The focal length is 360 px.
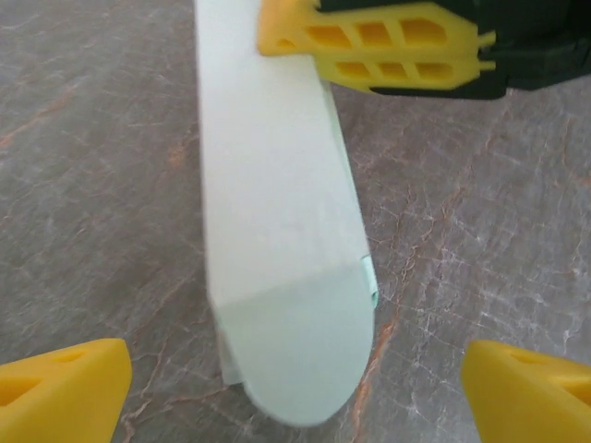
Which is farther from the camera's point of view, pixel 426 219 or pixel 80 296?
pixel 426 219

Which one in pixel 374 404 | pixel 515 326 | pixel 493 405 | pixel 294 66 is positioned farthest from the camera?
pixel 515 326

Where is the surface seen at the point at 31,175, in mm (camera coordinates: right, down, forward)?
(-161, -29, 223)

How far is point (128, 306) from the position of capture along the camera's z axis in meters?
0.19

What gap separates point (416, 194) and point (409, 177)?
0.045ft

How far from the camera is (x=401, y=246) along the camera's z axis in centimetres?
21.7

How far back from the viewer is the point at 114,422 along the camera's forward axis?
0.09 meters

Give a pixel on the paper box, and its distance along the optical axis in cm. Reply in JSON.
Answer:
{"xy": [277, 231], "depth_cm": 8.7}

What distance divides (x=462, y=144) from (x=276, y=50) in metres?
0.21

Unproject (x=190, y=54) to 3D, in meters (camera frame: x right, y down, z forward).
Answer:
(-0.081, -0.136, 0.293)

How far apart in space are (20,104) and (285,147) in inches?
9.95

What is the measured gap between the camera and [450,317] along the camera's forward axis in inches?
7.73

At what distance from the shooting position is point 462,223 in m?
0.23

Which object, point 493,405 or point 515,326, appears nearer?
point 493,405

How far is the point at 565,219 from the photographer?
0.24 m

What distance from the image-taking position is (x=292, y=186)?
0.09 metres

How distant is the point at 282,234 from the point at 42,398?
55 mm

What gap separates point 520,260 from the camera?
0.714 ft
